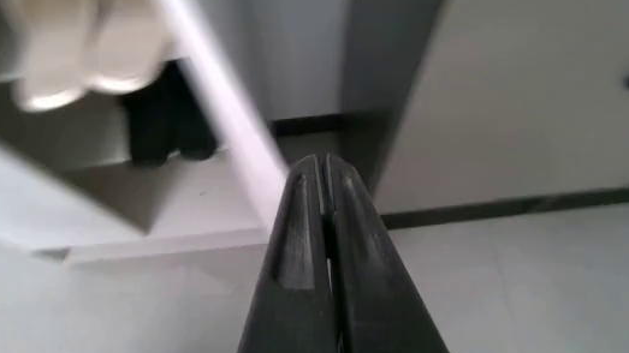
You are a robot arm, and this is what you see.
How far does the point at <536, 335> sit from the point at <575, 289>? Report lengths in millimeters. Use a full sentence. The point at <536, 335> lies at a distance from the point at <575, 289> of about 147 mm.
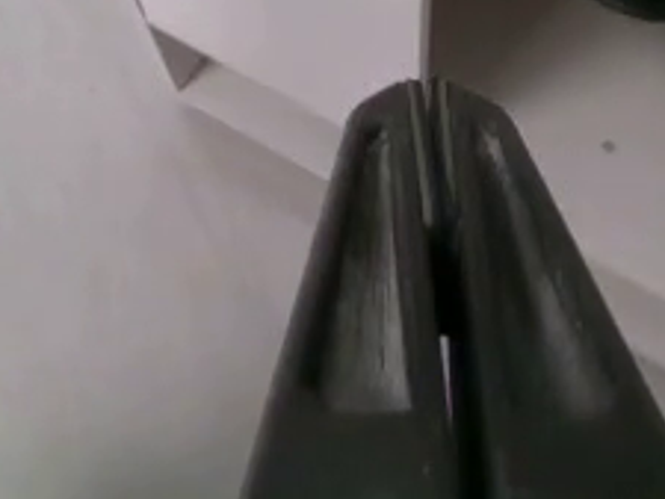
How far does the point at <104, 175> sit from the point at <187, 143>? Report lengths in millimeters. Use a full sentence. The point at <104, 175> lies at a distance from the point at <187, 143> of about 86 mm.
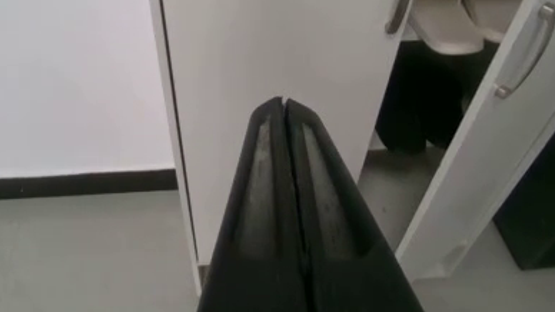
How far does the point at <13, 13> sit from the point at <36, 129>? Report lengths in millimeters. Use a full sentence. The point at <13, 13> lies at a distance from the point at <36, 129> of about 266 mm.
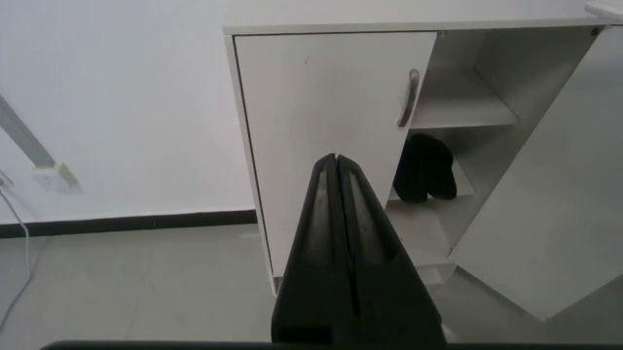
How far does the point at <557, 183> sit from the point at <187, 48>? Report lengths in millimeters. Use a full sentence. The point at <557, 183> lies at a distance from the point at <187, 48> of about 762 mm.
